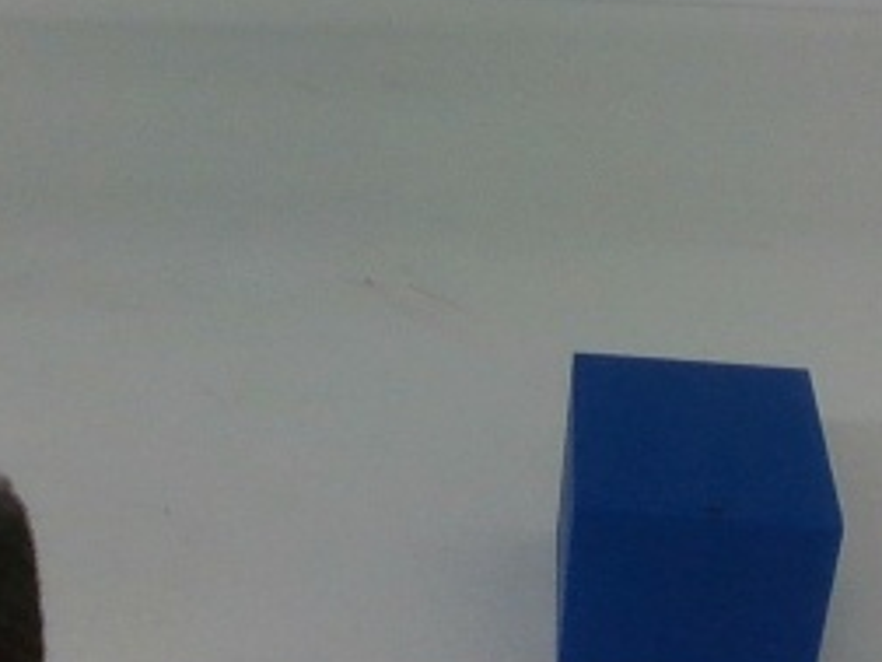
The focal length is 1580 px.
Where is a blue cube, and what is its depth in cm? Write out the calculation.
Position in the image: (701, 523)
Edge pixels: (562, 523), (837, 546)
Size in pixels = √((837 − 562)² + (546 − 523)²) = 276 px
Physical size ≈ 4.9 cm
Distance = focal length × physical size ÷ size in pixels = 1580 × 4.9 ÷ 276 = 28.1 cm
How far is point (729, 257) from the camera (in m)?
0.470
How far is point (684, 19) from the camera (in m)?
0.634
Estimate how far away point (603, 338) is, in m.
0.429
